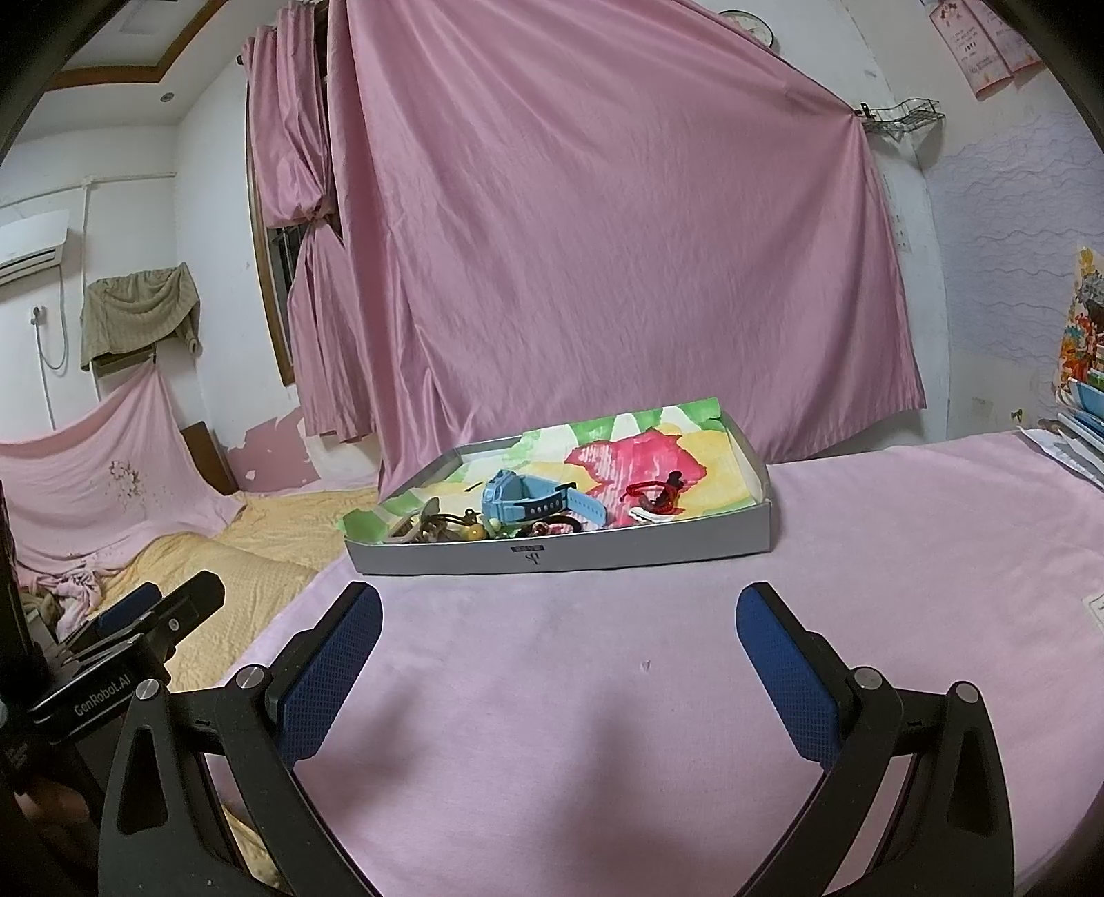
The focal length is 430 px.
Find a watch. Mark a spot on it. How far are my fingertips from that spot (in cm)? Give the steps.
Where the fingertips would meet: at (558, 582), depth ≈ 12.9 cm
Watch: at (515, 499), depth ≈ 37.7 cm
Forward = object depth - fingertip depth = 37.7 - 12.9 = 24.8 cm
Right of the fingertips ≈ -3.6 cm
Down from the fingertips ≈ -0.6 cm
Straight-line distance = √(forward² + right² + down²) = √(24.8² + (-3.6)² + (-0.6)²) = 25.1 cm
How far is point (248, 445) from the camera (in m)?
1.900
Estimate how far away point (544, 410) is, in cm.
111.0
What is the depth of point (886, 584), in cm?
18.7
